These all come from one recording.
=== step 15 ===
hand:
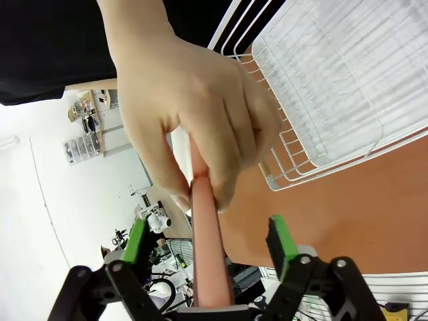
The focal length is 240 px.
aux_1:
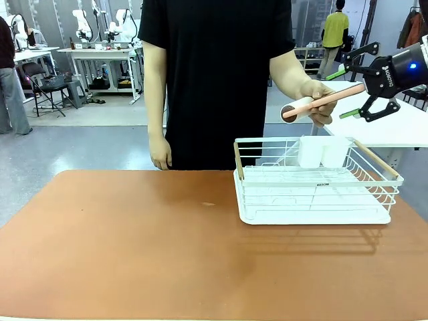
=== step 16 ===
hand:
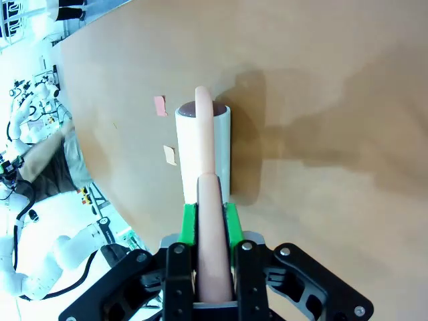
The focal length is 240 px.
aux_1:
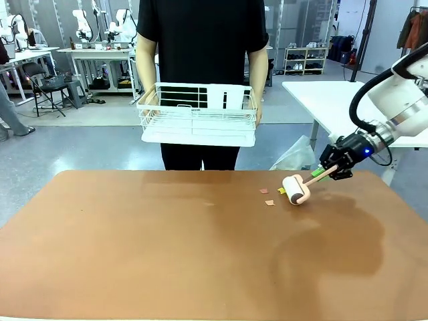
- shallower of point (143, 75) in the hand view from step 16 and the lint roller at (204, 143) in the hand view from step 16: the lint roller at (204, 143) in the hand view from step 16
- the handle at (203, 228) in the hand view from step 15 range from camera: 13.2 cm
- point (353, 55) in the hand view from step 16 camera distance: 11.7 cm
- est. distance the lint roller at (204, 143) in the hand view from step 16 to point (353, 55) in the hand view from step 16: 11.5 cm
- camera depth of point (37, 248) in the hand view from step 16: 291.7 cm
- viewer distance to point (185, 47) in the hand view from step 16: 22.6 cm
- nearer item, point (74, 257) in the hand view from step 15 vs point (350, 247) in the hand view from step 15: point (350, 247) in the hand view from step 15
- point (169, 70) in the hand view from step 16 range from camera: 26.0 cm
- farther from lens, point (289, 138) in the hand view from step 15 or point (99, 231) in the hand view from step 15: point (99, 231) in the hand view from step 15
